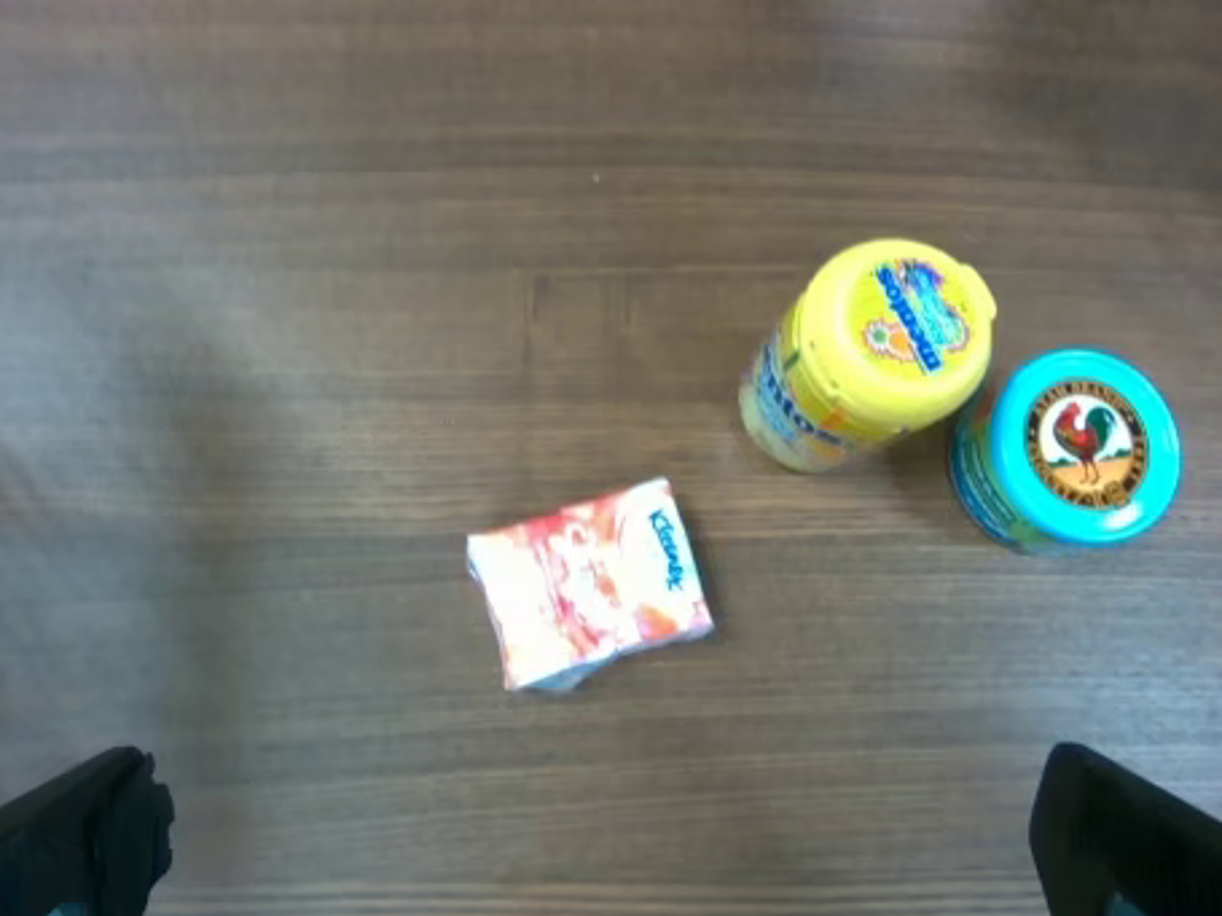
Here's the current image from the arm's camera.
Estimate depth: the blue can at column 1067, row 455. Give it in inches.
12.3 in

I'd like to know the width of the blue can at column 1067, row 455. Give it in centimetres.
7.9 cm

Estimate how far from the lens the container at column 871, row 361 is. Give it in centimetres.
24.5 cm

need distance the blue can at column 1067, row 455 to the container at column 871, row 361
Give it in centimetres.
11.6 cm

